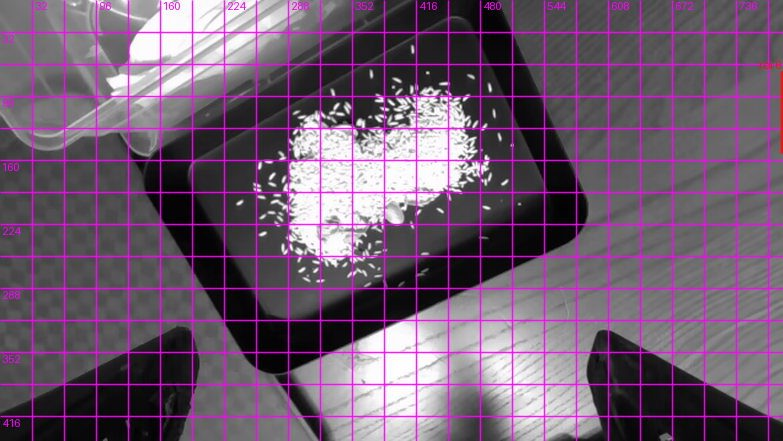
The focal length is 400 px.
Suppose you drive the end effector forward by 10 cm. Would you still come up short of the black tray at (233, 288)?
yep
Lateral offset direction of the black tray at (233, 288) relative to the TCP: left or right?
left
